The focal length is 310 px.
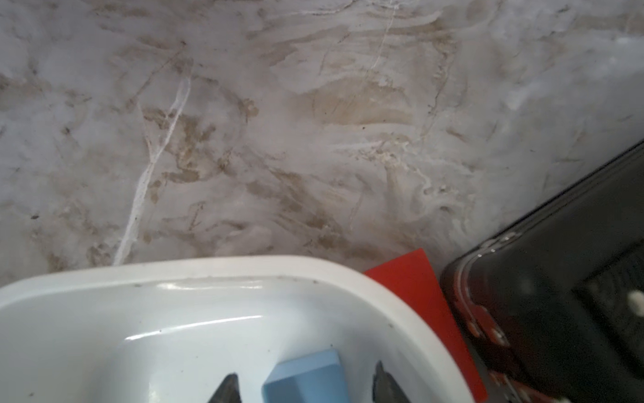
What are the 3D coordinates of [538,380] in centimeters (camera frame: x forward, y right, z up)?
(9.3, 6.5, -5.0)

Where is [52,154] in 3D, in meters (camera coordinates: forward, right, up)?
(0.168, -0.153, 0.025)

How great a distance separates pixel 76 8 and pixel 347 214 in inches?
8.40

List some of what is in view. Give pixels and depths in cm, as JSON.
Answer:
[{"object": "red block", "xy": [413, 285], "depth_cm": 13.1}]

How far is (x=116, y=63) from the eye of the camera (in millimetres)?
183

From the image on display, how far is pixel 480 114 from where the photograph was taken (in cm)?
16.9

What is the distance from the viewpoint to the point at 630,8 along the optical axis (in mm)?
185

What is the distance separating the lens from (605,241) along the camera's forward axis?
91 millimetres

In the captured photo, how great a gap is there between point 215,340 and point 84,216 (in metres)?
0.095

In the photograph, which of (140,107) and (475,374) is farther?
(140,107)

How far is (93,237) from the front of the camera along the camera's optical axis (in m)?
0.154

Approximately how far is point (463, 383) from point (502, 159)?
117 millimetres

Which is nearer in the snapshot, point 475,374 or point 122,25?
point 475,374

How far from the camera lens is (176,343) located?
13.6cm

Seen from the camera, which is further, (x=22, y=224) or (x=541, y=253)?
(x=22, y=224)

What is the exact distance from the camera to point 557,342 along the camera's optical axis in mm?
85

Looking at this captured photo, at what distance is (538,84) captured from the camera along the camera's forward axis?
0.173 metres

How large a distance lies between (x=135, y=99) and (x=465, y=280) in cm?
19.1
